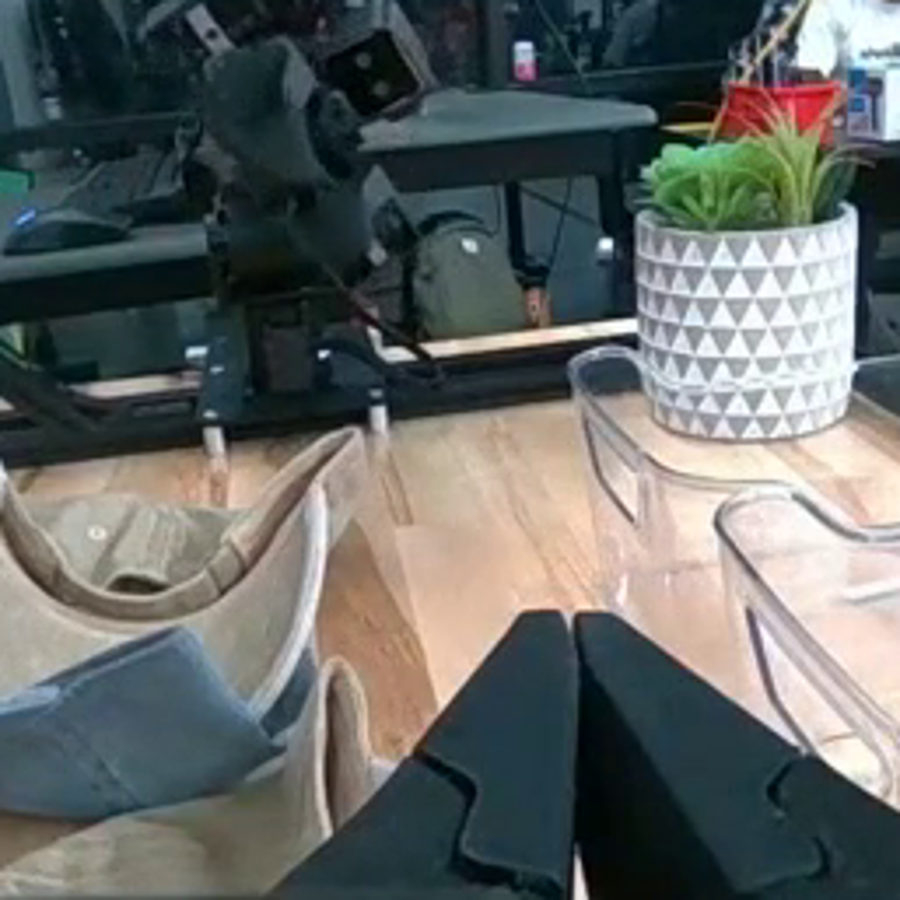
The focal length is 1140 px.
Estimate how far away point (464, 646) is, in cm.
48.0
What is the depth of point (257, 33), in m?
0.569
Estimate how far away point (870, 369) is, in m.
0.726
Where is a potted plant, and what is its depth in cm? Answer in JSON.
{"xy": [747, 229], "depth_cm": 66.7}
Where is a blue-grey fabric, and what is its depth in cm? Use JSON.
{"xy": [131, 737], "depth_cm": 35.0}
